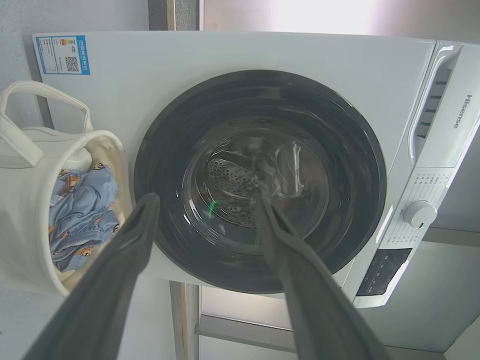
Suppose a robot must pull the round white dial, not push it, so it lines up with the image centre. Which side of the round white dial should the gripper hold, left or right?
left
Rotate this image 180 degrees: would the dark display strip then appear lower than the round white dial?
no
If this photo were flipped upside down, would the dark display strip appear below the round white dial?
no
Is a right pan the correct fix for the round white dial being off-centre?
yes
